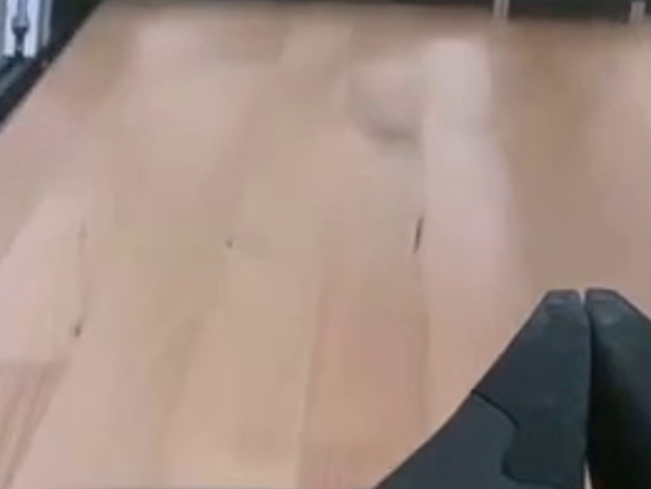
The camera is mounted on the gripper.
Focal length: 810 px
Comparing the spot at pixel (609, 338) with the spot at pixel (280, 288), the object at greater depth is the spot at pixel (280, 288).
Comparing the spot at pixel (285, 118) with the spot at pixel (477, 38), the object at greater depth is the spot at pixel (477, 38).
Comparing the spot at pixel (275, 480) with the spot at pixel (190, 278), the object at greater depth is the spot at pixel (190, 278).
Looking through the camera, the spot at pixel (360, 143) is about forty-seven centimetres away.
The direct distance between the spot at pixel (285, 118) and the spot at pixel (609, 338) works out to forty-two centimetres.
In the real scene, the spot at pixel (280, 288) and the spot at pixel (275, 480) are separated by ten centimetres, point to point.
